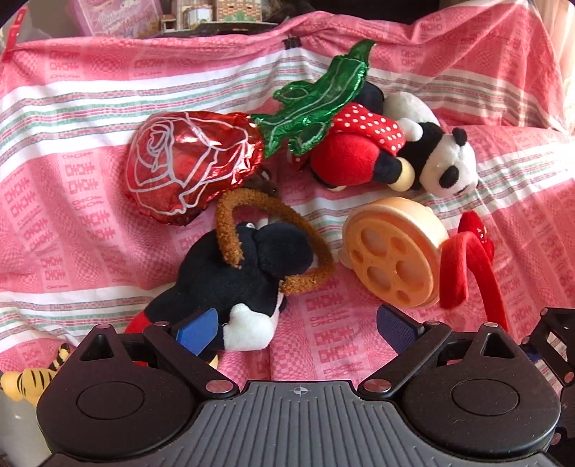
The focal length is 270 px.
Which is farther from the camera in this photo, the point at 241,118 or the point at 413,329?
the point at 241,118

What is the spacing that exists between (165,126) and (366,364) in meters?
0.289

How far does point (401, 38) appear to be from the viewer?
29.2 centimetres

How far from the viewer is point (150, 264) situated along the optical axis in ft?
0.830

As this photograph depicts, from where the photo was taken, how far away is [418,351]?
7.6cm

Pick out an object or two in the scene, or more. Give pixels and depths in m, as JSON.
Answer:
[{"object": "red foil rose balloon", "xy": [190, 161], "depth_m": 0.205}, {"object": "pink checked cloth", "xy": [72, 223], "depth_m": 0.207}, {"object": "polka-dot plush", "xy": [359, 143], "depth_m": 0.232}, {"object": "black mouse plush", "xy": [237, 272], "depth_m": 0.188}, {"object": "brown fuzzy headband", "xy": [227, 224], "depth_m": 0.195}, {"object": "peach perforated lid", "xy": [391, 255], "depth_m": 0.201}]

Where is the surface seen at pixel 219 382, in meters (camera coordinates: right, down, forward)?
(-0.021, 0.037, 0.063)

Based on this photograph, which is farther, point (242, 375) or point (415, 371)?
point (242, 375)

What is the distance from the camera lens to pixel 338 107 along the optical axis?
0.778 feet

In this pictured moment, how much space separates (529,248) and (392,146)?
8.98 inches

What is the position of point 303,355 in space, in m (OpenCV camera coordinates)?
(0.005, 0.107, 0.243)

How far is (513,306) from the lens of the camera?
0.743ft

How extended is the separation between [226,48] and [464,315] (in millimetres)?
396

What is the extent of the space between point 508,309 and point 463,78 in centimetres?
37.1

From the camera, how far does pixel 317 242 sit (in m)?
0.283

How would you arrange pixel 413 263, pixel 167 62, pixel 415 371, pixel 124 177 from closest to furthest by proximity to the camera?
1. pixel 415 371
2. pixel 413 263
3. pixel 124 177
4. pixel 167 62

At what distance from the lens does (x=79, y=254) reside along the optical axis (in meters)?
0.233

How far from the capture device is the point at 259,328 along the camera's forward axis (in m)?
0.176
